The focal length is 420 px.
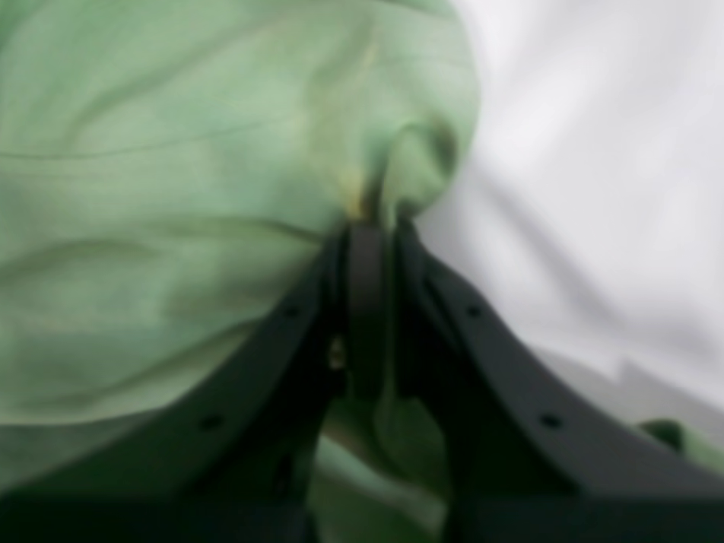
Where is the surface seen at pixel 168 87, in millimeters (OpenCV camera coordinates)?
(-59, -57, 132)

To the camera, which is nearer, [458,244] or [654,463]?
[654,463]

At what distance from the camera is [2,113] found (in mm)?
138

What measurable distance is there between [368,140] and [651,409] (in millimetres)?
116

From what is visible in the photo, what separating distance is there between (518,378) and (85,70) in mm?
152

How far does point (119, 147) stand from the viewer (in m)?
0.133

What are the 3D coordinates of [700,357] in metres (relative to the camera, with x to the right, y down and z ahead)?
(0.099, 0.025, 0.116)

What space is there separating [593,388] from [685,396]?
1.01 inches

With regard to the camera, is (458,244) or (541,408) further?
(458,244)

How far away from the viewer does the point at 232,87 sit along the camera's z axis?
0.425 ft

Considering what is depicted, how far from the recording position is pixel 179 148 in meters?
0.131

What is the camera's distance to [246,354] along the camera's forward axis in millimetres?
74

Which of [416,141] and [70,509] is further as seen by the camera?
[416,141]

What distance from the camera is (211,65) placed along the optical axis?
130 millimetres

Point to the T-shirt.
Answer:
[203, 227]

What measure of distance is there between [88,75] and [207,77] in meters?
0.038

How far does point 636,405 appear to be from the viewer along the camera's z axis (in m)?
0.120

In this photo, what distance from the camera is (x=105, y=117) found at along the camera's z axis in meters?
0.134
